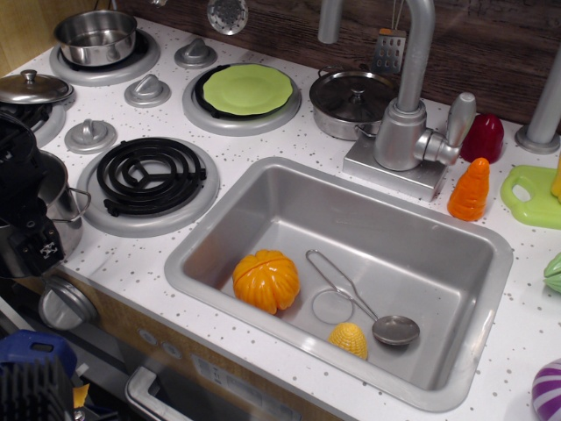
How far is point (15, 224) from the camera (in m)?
0.339
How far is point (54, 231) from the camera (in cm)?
36.6
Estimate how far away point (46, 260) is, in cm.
38.8
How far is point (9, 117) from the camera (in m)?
0.340
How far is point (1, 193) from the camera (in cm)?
34.7
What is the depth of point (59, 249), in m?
0.382
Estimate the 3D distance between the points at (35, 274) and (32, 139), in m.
0.099
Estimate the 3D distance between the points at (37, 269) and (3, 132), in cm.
10.1
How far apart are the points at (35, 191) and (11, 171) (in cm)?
2.0
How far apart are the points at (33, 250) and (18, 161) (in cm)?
6.0
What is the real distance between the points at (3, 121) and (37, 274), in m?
0.111
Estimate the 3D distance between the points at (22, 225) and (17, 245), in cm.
1.7
